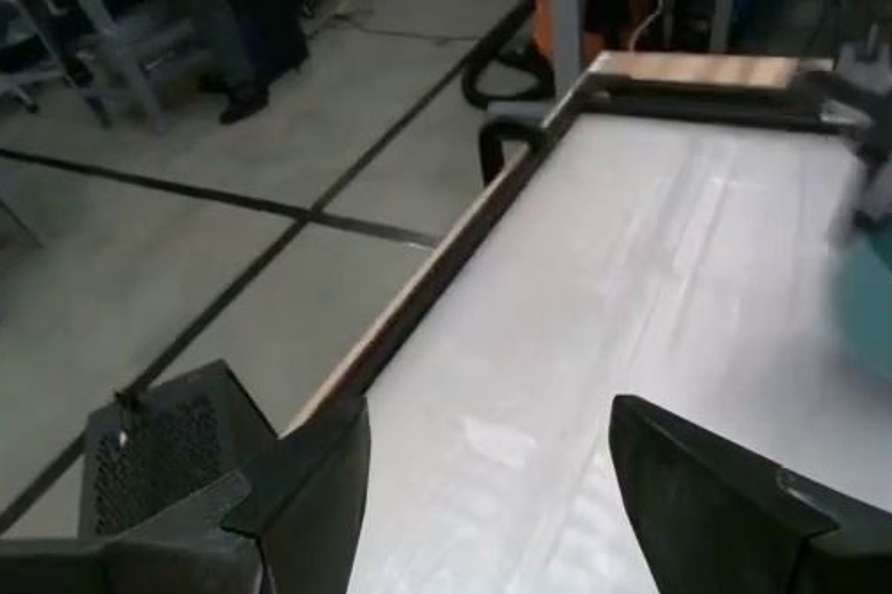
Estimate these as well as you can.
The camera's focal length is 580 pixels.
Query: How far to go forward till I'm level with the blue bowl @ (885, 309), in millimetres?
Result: 241
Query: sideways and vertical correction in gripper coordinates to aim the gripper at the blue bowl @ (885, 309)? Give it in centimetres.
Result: 27.0 to the right, 5.7 down
